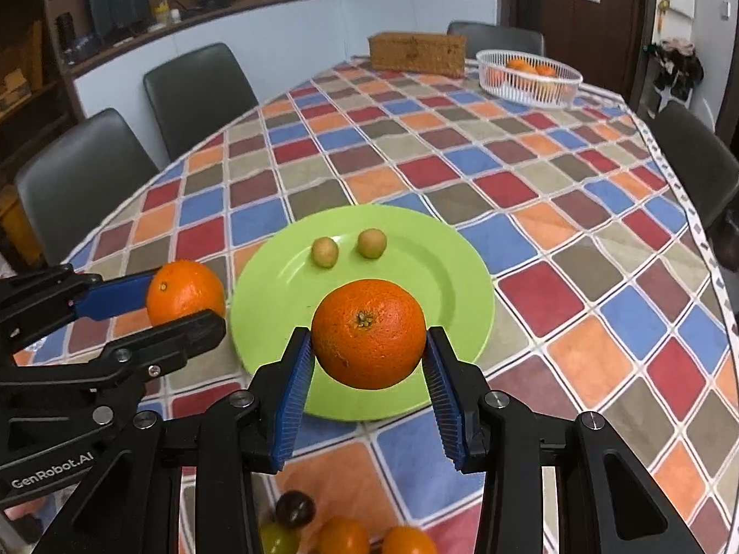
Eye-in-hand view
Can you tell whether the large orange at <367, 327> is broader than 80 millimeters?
no

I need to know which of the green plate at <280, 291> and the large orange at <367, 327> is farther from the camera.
the green plate

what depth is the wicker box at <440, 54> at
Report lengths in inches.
29.8 inches

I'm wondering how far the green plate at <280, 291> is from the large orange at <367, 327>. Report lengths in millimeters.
205 millimeters

